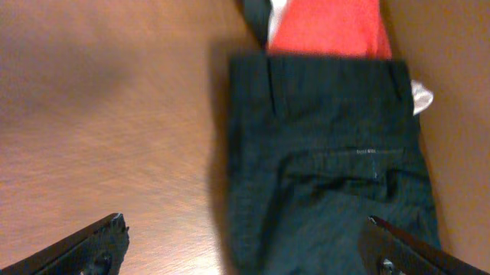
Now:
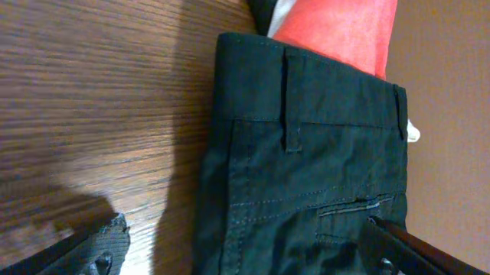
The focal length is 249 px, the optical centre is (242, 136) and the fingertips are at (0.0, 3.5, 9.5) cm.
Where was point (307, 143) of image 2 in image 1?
[292, 109]
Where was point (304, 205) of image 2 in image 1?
[296, 149]
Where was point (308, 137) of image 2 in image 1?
[293, 105]
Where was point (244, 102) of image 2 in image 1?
[245, 91]
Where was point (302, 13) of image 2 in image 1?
[286, 30]
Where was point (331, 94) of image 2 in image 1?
[310, 77]
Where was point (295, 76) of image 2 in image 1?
[276, 71]
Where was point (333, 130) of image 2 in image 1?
[316, 99]
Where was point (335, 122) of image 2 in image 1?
[317, 94]
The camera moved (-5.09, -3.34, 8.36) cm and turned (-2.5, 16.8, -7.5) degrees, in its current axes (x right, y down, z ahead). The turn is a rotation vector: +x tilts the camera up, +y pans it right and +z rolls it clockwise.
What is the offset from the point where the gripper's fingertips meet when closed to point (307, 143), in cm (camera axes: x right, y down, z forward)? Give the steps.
Same point in image 1: (292, 109)
Lens distortion: small
Corrected for the turn = (292, 109) rotated by (2.5, -16.8, 7.5) degrees = (222, 100)
Disparity in x = 222 − 307 = -85 px
Pixels from centre = 222 − 242 = -20 px
Depth = (focal length × move right − pixels from centre × move ahead) ÷ disparity = (249 × (-5.09) − (-20) × 8.36) ÷ (-85) = (-1267.41 − (-167.2)) ÷ (-85) = -1100.21 ÷ (-85) = 12.9 cm
Right of the camera = (x − centre x) × depth ÷ focal length = (307 − 242) × 12.9 ÷ 249 = 3.4 cm
Down from the camera = (y − centre y) × depth ÷ focal length = (143 − 136) × 12.9 ÷ 249 = 0.4 cm
From the fingertips = (right, down, depth) − fingertips = (3.4, 0.4, 12.9) − (0.0, 3.5, 9.5) = (3.4, -3.1, 3.4) cm
Between the fingers? no
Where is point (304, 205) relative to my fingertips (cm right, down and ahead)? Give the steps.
Same point in image 1: (296, 149)
Lens distortion: small
Corrected for the turn = (296, 149) rotated by (2.5, -16.8, 7.5) degrees = (221, 140)
Disparity in x = 221 − 304 = -83 px
Pixels from centre = 221 − 242 = -21 px
Depth = (focal length × move right − pixels from centre × move ahead) ÷ disparity = (249 × (-5.09) − (-21) × 8.36) ÷ (-83) = (-1267.41 − (-175.56)) ÷ (-83) = -1091.85 ÷ (-83) = 13.2 cm
Right of the camera = (x − centre x) × depth ÷ focal length = (304 − 242) × 13.2 ÷ 249 = 3.3 cm
Down from the camera = (y − centre y) × depth ÷ focal length = (205 − 136) × 13.2 ÷ 249 = 3.7 cm
From the fingertips = (right, down, depth) − fingertips = (3.3, 3.7, 13.2) − (0.0, 3.5, 9.5) = (3.3, 0.2, 3.7) cm
Between the fingers? no
